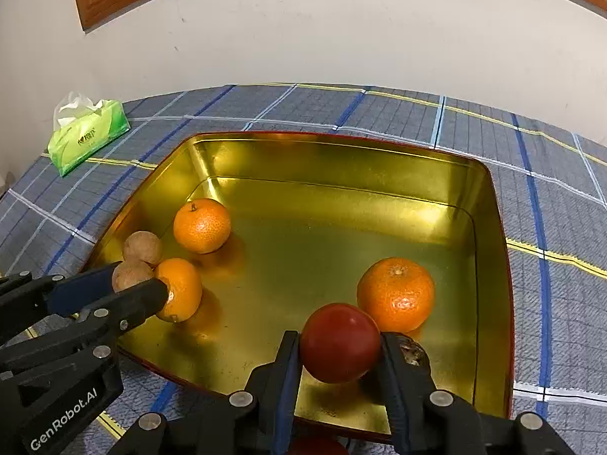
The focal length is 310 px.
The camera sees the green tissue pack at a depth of 310 mm.
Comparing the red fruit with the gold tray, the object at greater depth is the gold tray.
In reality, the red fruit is 29 mm wide.
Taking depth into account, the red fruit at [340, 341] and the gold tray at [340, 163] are 155 mm apart.
